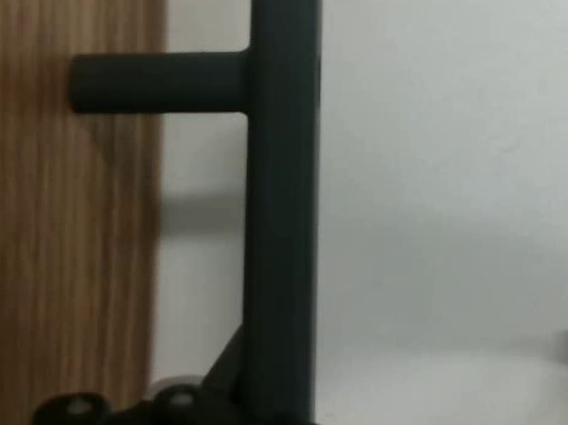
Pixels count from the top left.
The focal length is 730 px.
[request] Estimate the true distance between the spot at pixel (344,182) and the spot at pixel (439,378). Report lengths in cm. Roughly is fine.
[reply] Straight-line distance, the spot at pixel (344,182) to the spot at pixel (439,378): 7 centimetres.
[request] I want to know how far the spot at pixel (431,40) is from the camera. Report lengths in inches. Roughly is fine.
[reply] From the viewpoint of this photo, the spot at pixel (431,40) is 9 inches away.
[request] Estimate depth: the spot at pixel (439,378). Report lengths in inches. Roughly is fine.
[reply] In camera coordinates, the spot at pixel (439,378) has a depth of 9 inches.
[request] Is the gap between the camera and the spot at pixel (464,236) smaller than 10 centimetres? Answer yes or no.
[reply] No.
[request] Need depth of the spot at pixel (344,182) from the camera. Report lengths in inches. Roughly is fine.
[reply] The estimated depth of the spot at pixel (344,182) from the camera is 9 inches.
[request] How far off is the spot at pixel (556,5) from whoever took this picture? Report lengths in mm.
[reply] The distance between the lens and the spot at pixel (556,5) is 219 millimetres.
